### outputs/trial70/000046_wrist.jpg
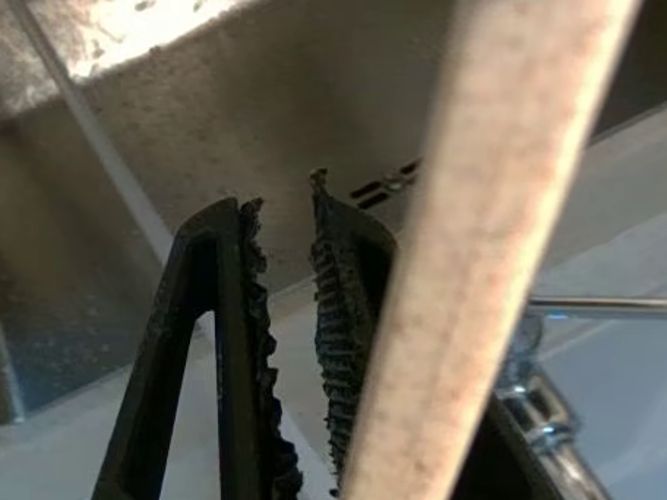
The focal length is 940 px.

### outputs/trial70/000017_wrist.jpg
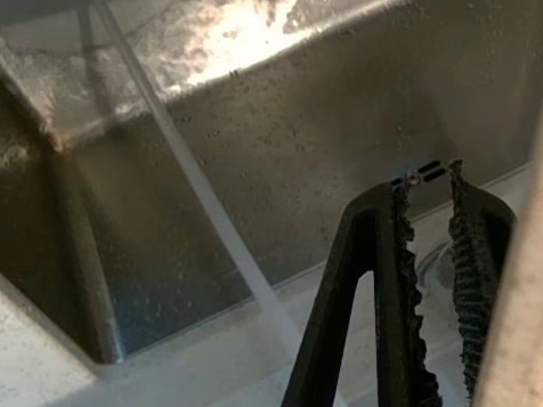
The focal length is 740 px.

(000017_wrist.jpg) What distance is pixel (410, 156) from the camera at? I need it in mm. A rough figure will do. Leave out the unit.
552
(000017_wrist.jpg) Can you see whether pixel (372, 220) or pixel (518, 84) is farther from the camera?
pixel (518, 84)
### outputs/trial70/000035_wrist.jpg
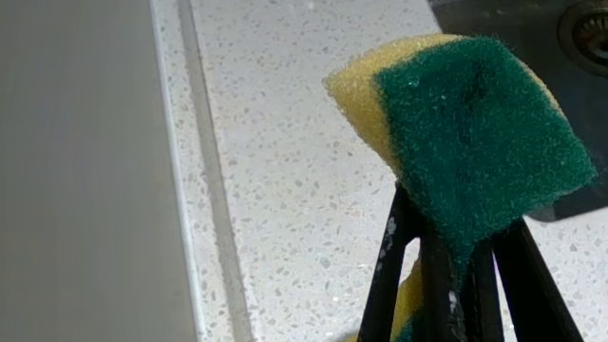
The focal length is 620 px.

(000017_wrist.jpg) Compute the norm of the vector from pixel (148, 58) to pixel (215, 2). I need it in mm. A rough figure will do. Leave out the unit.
67
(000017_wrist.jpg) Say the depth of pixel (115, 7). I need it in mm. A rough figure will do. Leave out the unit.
554
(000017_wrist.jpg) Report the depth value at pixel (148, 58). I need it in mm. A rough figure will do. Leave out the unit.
591
